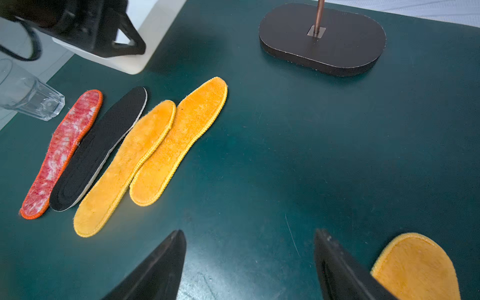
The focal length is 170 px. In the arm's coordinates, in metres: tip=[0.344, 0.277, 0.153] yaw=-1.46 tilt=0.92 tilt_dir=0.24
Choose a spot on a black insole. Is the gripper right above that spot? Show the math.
Black insole: pixel (109, 129)
Spot straight below the gripper: (265, 237)
Offset right in the picture ≈ -0.292 m
Offset up in the picture ≈ 0.171 m
Picture right, in the arm's axes = (cos(yaw), sin(yaw)) = (cos(-1.46), sin(-1.46)) = (0.111, -0.994)
Picture up, in the arm's axes = (-sin(yaw), cos(yaw)) = (0.994, 0.111)
Move = offset right * picture right + offset up * picture up = -0.292 * (0.111, -0.994) + 0.171 * (0.994, 0.111) = (0.138, 0.309) m
Target = tip + move = (0.344, 0.277) + (0.138, 0.309) = (0.482, 0.586) m
Length of the move = sqrt(0.138^2 + 0.309^2) = 0.338 m
Lined up (within 0.02 m)? 0.338 >= 0.02, so no
